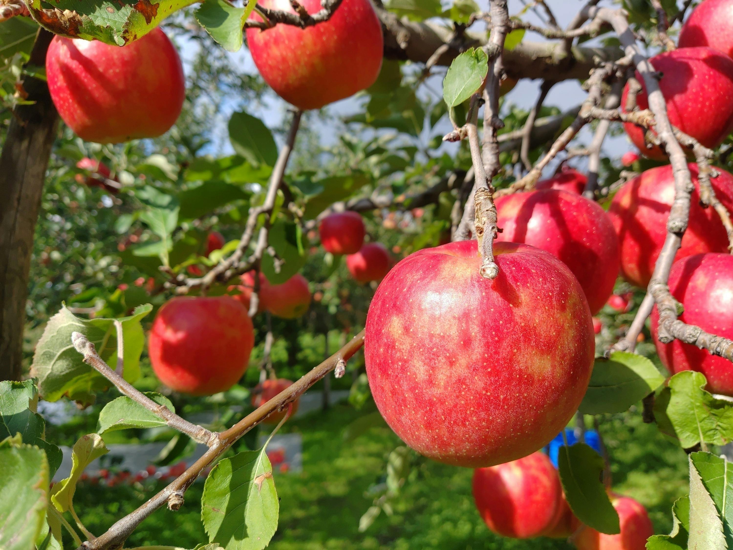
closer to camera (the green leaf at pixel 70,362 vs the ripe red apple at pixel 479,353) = The ripe red apple
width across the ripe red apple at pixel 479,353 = 80mm
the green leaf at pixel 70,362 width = 45mm
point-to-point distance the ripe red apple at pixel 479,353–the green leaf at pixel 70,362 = 212mm
